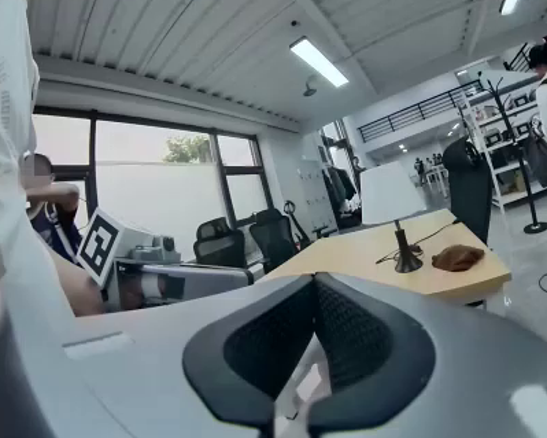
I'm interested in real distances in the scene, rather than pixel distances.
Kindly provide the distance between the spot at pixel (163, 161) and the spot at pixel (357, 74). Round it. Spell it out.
nine feet
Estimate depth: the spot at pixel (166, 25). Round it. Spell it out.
four feet
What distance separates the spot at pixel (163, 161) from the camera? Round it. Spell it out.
eight feet
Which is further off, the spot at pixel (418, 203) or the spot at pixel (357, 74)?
the spot at pixel (357, 74)
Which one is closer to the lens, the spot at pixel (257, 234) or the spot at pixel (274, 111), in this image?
the spot at pixel (257, 234)
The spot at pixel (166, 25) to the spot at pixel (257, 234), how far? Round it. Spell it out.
seven feet
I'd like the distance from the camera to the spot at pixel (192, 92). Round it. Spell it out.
seven feet
